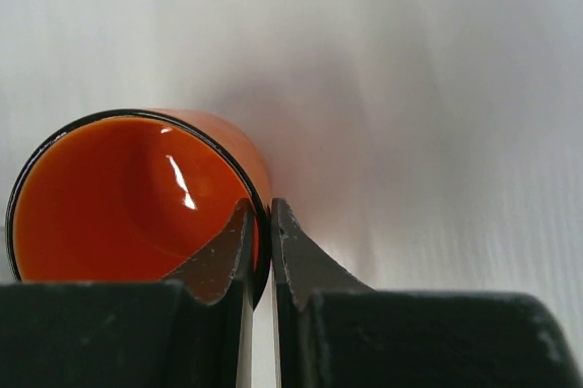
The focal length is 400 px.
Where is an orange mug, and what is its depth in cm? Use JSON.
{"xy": [127, 190], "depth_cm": 16.8}
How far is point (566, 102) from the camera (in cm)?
12.9
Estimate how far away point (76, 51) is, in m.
0.308
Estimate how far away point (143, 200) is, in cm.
17.3
